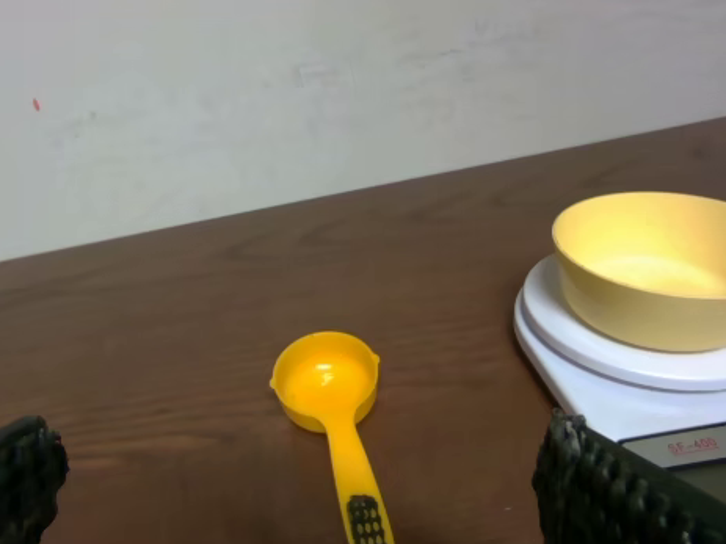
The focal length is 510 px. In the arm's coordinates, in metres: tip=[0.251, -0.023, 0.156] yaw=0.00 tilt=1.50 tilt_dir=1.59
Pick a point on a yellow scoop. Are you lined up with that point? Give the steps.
Yellow scoop: pixel (325, 372)
Where the gripper would land if lowered vertically: below the picture
Gap right in the picture ≈ -0.009 m
Gap up in the picture ≈ 0.190 m
Picture right, in the arm's axes = (cos(yaw), sin(yaw)) = (cos(0.00), sin(0.00)) = (1.000, 0.000)
Picture up, in the arm's axes = (-sin(yaw), cos(yaw)) = (0.000, 1.000)
Move = gap right * picture right + gap up * picture up = -0.009 * (1.000, 0.000) + 0.190 * (0.000, 1.000) = (-0.009, 0.190) m
Goal = tip + move = (0.251, -0.023) + (-0.009, 0.190) = (0.242, 0.167) m
Length of the move = sqrt((-0.009)^2 + 0.190^2) = 0.190 m
Lined up (within 0.02 m)? 0.190 >= 0.02, so no
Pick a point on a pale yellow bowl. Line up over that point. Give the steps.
Pale yellow bowl: pixel (681, 264)
Where the gripper would land if lowered vertically: below the picture
Gap right in the picture ≈ 0.223 m
Gap up in the picture ≈ 0.214 m
Picture right, in the arm's axes = (cos(yaw), sin(yaw)) = (cos(0.00), sin(0.00)) = (1.000, 0.000)
Picture up, in the arm's axes = (-sin(yaw), cos(yaw)) = (0.000, 1.000)
Move = gap right * picture right + gap up * picture up = 0.223 * (1.000, 0.000) + 0.214 * (0.000, 1.000) = (0.223, 0.214) m
Goal = tip + move = (0.251, -0.023) + (0.223, 0.214) = (0.474, 0.191) m
Length of the move = sqrt(0.223^2 + 0.214^2) = 0.309 m
Lined up to begin with (within 0.02 m)? 0.309 >= 0.02, so no
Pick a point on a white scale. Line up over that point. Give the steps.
White scale: pixel (698, 409)
Where the gripper would land if lowered vertically: below the picture
Gap right in the picture ≈ 0.180 m
Gap up in the picture ≈ 0.120 m
Picture right, in the arm's axes = (cos(yaw), sin(yaw)) = (cos(0.00), sin(0.00)) = (1.000, 0.000)
Picture up, in the arm's axes = (-sin(yaw), cos(yaw)) = (0.000, 1.000)
Move = gap right * picture right + gap up * picture up = 0.180 * (1.000, 0.000) + 0.120 * (0.000, 1.000) = (0.180, 0.120) m
Goal = tip + move = (0.251, -0.023) + (0.180, 0.120) = (0.431, 0.097) m
Length of the move = sqrt(0.180^2 + 0.120^2) = 0.216 m
Lined up to begin with (within 0.02 m)? 0.216 >= 0.02, so no
